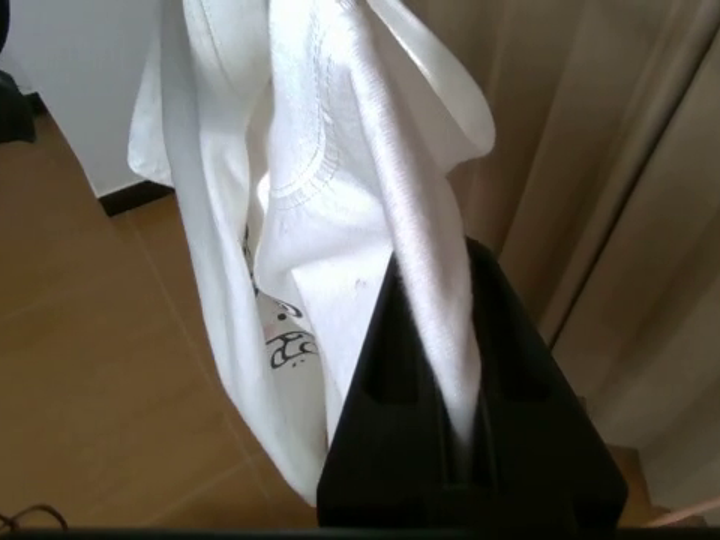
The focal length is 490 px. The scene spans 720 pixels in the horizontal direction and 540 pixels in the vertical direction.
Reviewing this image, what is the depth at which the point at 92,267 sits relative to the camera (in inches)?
61.18

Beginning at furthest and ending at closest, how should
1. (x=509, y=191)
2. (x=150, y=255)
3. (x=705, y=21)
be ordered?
(x=150, y=255) → (x=509, y=191) → (x=705, y=21)

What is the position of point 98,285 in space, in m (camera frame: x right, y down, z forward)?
(-0.776, 0.046, 1.510)

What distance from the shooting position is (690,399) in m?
0.946

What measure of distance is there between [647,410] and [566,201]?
1.854 feet

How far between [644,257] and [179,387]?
1.142 meters

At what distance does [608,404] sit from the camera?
3.966 feet

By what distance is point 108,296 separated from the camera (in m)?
1.487

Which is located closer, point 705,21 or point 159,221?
point 705,21

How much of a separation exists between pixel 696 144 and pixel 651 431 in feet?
2.539

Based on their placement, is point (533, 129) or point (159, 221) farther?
point (159, 221)

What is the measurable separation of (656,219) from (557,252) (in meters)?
0.274

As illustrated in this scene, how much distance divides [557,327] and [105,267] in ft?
4.389

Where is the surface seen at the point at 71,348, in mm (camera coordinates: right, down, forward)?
(-783, 215, 1385)

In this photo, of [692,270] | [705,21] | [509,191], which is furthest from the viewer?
[509,191]

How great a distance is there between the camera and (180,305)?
1462mm

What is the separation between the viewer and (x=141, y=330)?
141.2 centimetres

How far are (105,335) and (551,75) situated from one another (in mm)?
1305

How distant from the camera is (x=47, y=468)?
3.919 feet

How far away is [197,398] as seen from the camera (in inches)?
50.78

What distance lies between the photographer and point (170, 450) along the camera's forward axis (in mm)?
1210

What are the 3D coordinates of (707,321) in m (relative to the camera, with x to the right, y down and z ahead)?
(0.622, 0.093, 0.809)

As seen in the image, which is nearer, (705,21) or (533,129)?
(705,21)
